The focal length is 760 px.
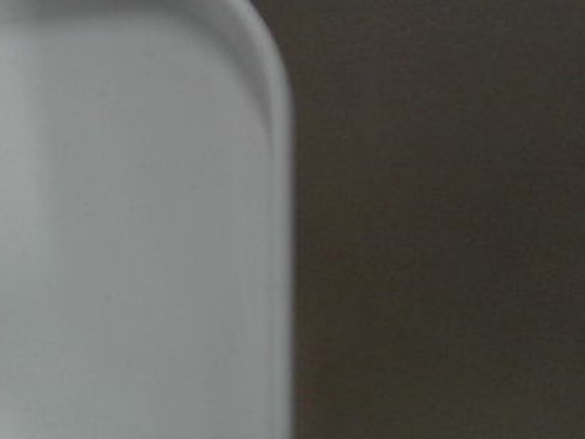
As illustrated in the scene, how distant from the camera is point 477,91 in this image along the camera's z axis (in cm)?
23.4

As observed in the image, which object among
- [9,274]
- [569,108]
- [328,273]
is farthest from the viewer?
[328,273]

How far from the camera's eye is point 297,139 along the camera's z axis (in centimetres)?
24.7

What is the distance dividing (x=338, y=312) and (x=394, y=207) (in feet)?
0.128

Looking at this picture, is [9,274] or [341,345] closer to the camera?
[9,274]

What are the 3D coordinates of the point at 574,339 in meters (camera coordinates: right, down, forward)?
(0.084, 0.036, 0.236)

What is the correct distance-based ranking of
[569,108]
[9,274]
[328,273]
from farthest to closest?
[328,273] → [569,108] → [9,274]

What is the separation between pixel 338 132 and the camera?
24.4 cm

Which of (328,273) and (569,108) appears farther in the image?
(328,273)

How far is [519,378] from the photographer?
0.790 ft

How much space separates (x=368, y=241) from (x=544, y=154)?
5.8cm

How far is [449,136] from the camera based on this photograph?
0.237 meters

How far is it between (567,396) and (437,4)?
4.89 inches

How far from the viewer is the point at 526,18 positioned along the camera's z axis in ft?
0.749

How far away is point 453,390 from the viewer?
246mm

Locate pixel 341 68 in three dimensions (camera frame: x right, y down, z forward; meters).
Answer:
(0.015, -0.047, 0.242)

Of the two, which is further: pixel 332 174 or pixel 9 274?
pixel 332 174

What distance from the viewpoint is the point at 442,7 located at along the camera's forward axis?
0.233 metres

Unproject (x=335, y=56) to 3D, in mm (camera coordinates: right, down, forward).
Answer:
(13, -51, 242)

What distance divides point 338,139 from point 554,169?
0.210ft

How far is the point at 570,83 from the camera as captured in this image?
0.747ft

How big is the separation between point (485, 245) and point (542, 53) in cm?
5.8

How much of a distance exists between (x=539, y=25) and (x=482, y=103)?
0.086 feet
